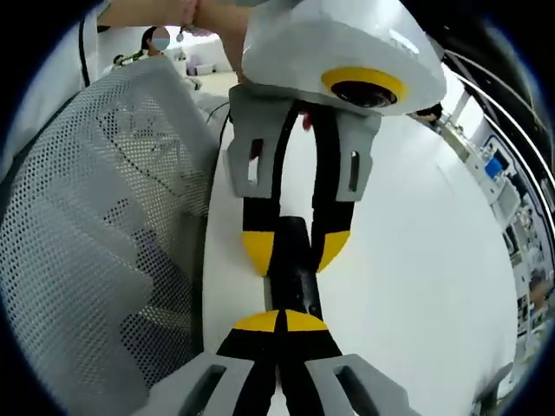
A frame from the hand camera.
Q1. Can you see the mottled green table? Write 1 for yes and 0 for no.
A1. 0

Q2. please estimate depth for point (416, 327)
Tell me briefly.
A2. Approximately 13.8cm.

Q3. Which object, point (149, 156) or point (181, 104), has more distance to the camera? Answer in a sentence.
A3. I'd go with point (181, 104).

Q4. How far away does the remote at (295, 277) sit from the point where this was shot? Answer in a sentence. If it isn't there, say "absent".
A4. It's 14.4cm away.

